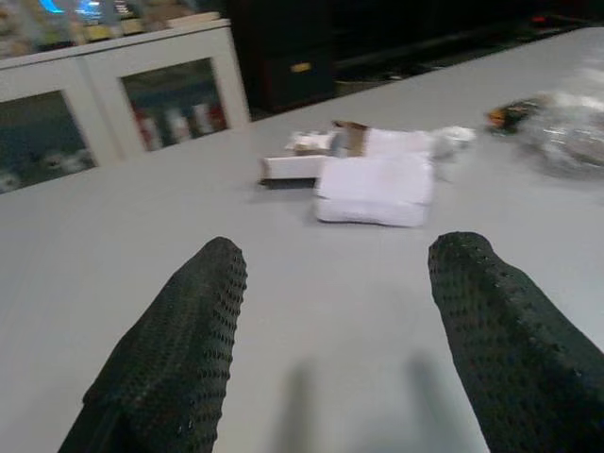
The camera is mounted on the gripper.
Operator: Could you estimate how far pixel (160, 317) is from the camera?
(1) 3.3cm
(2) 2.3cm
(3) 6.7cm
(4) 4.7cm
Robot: 3
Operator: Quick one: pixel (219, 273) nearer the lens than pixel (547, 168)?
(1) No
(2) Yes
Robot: 2
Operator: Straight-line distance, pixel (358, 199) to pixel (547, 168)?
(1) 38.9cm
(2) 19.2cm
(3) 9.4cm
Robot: 2
